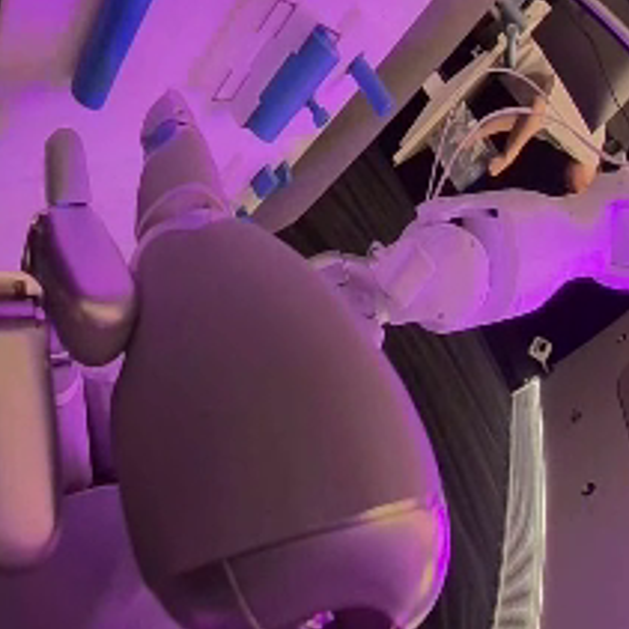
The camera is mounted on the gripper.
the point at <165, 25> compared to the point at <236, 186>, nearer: the point at <165, 25>
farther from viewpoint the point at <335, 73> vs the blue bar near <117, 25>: the point at <335, 73>
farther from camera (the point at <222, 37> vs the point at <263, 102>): the point at <263, 102>
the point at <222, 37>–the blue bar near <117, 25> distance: 3 inches
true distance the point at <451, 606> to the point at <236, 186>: 73 inches
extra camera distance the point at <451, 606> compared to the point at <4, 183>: 60 inches
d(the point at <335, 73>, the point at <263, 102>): 5 inches
